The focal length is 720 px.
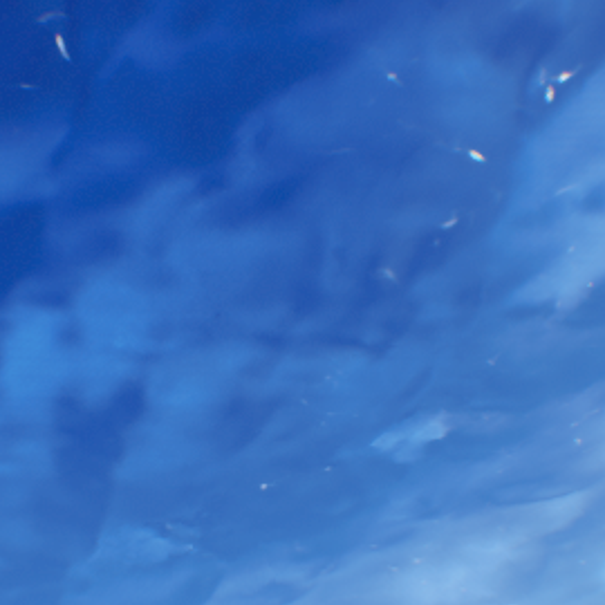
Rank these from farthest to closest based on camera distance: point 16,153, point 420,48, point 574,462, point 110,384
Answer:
point 574,462, point 110,384, point 420,48, point 16,153

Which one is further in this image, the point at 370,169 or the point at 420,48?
the point at 370,169

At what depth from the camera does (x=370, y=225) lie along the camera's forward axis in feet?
30.0

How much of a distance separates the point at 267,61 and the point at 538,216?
166 inches

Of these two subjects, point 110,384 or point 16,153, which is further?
point 110,384

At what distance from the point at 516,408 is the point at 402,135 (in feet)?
18.2

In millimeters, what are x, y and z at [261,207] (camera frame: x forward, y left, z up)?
(8538, 517, 1025)

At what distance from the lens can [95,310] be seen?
28.3 feet

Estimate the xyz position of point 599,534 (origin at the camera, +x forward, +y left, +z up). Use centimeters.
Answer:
(1540, -631, -506)

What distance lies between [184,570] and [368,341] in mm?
5526

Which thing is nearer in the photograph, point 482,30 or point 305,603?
point 482,30

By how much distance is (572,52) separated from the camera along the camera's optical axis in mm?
8657

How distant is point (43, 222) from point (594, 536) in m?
13.2

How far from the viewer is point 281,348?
9.84 m

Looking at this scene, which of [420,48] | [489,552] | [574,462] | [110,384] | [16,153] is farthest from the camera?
[489,552]

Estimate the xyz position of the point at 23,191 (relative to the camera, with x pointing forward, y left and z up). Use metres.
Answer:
(7.58, 2.96, 1.12)

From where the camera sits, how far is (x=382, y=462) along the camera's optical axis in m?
11.9

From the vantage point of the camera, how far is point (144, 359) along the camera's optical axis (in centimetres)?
926

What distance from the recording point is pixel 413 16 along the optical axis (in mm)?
7878

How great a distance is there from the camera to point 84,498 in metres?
10.4

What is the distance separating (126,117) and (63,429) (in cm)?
438

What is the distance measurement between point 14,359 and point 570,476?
10.3 meters

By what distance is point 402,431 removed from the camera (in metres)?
11.6
